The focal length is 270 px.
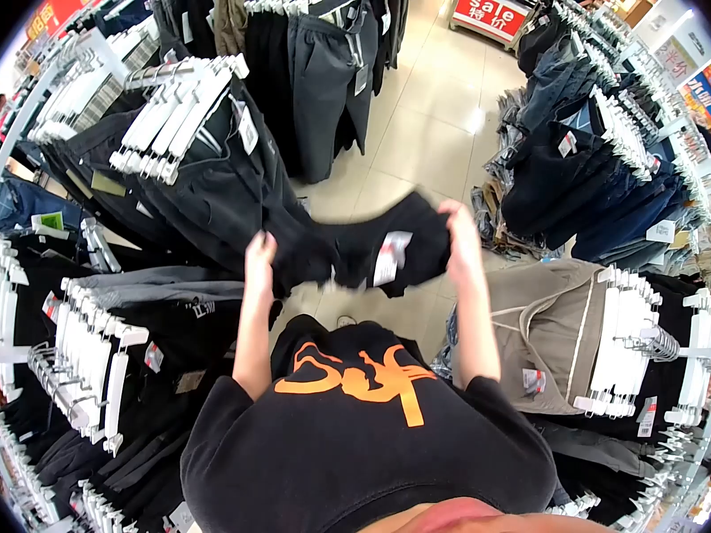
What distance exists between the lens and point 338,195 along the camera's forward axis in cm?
157.7

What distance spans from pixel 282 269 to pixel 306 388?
0.179 metres

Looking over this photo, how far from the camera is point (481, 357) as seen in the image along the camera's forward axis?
378mm

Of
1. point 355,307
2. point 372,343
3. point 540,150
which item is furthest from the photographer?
point 355,307

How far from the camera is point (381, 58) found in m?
1.260

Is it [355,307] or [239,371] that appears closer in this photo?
[239,371]

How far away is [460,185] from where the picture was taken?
5.139ft

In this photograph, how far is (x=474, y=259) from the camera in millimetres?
364

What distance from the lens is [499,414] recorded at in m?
0.269

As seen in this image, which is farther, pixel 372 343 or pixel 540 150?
pixel 540 150

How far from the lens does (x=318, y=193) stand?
1585mm

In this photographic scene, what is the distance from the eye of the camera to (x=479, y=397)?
308 mm

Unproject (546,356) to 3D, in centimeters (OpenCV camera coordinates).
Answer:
(40.4, 18.7, 45.2)

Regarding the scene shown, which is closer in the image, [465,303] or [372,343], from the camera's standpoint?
[465,303]

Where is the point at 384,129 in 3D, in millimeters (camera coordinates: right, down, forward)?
(185, -895, 1614)

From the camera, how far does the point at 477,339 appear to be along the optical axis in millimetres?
377

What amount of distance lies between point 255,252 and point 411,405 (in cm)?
28.6

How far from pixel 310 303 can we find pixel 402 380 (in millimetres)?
1173

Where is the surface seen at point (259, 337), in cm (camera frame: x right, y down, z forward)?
(-13.8, 10.1, 36.4)

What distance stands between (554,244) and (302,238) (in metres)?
1.127

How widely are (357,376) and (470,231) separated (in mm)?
256

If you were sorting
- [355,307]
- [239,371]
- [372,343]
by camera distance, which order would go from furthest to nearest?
[355,307] > [372,343] > [239,371]

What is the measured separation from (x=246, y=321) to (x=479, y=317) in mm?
337
